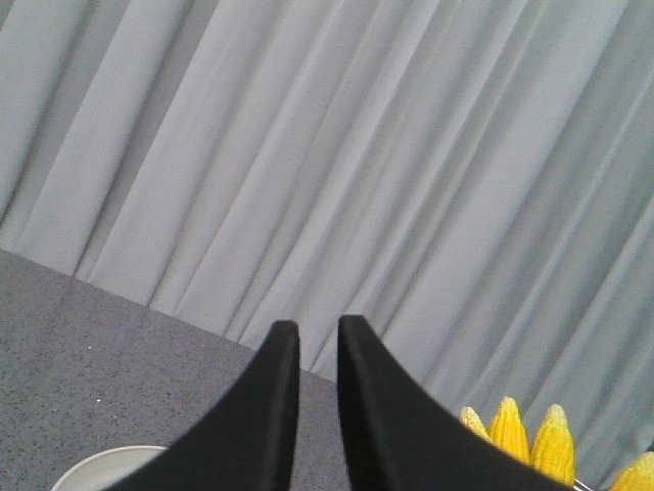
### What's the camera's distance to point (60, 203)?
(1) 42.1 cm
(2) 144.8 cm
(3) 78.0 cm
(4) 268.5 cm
(3) 78.0 cm

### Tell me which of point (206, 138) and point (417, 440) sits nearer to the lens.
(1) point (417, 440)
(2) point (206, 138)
(1) point (417, 440)

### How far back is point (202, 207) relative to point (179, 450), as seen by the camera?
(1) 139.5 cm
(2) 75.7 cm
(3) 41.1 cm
(2) 75.7 cm

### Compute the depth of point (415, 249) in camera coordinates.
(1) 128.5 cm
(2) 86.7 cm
(2) 86.7 cm

